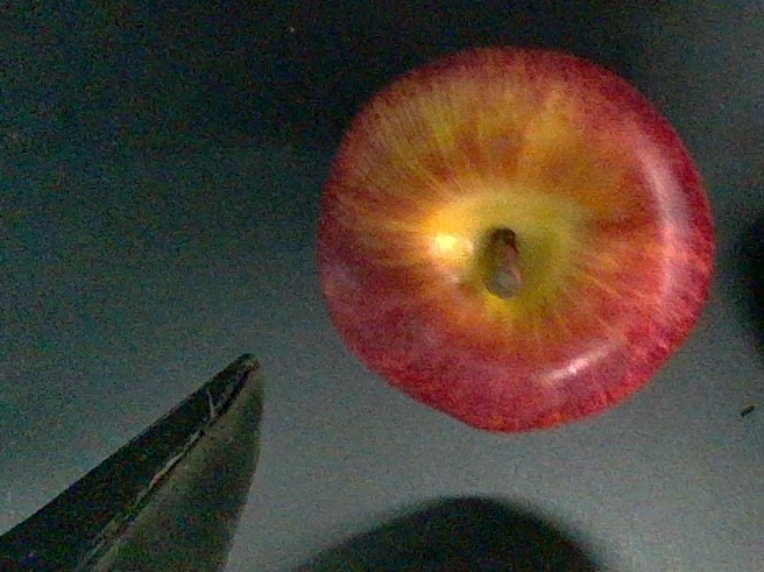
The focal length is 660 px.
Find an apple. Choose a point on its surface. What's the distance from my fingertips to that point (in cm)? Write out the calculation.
Where the fingertips would meet: pixel (530, 383), depth ≈ 10.0 cm
Apple: pixel (516, 244), depth ≈ 11.2 cm
Forward = object depth - fingertip depth = 11.2 - 10.0 = 1.2 cm
Right of the fingertips ≈ -0.1 cm
Down from the fingertips ≈ -2.1 cm
Total distance = sqrt(forward^2 + right^2 + down^2) = sqrt(1.2^2 + (-0.1)^2 + (-2.1)^2) = 2.4 cm
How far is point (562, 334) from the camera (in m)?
0.112
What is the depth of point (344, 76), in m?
0.175
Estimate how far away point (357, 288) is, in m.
0.116
